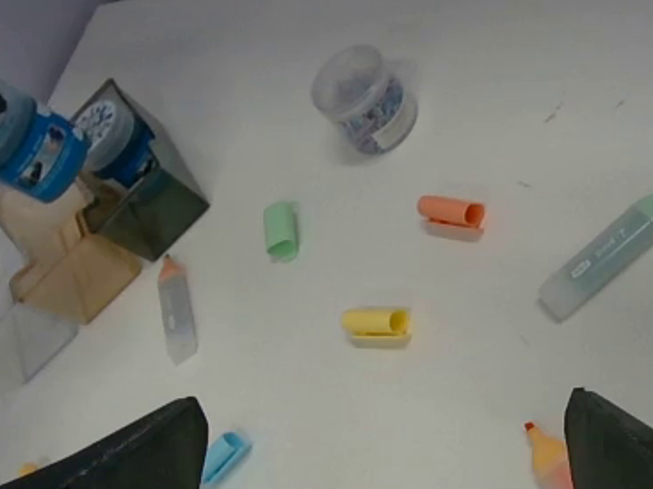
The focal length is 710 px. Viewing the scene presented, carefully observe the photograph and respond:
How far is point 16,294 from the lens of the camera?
0.60 metres

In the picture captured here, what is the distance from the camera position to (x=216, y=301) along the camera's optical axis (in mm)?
558

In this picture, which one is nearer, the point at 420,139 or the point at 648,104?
the point at 648,104

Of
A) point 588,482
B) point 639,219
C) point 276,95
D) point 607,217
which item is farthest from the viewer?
point 276,95

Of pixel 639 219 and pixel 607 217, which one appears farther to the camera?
pixel 607 217

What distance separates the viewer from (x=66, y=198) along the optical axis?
0.66 meters

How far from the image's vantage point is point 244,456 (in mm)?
469

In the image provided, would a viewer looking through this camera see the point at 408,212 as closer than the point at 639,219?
No

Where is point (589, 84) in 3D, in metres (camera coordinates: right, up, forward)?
(0.170, 0.103, 0.448)

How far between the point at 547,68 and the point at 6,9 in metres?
0.66

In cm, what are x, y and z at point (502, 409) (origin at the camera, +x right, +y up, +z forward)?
(9.8, -9.2, 37.7)

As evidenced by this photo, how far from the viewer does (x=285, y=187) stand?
1.878ft

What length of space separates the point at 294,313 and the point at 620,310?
0.23 metres

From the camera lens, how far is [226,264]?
57.1 centimetres

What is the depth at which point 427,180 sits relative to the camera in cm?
48.9

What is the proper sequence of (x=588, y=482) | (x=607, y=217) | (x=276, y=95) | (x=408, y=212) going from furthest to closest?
(x=276, y=95), (x=408, y=212), (x=607, y=217), (x=588, y=482)

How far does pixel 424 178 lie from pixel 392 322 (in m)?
0.11

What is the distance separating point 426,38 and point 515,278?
0.771 feet

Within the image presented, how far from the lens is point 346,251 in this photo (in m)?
0.50

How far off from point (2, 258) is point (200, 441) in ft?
2.14

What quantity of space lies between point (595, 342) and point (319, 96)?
265mm

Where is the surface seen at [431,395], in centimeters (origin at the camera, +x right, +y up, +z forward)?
(6.2, -9.0, 40.8)

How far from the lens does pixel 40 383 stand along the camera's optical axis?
64.1 cm
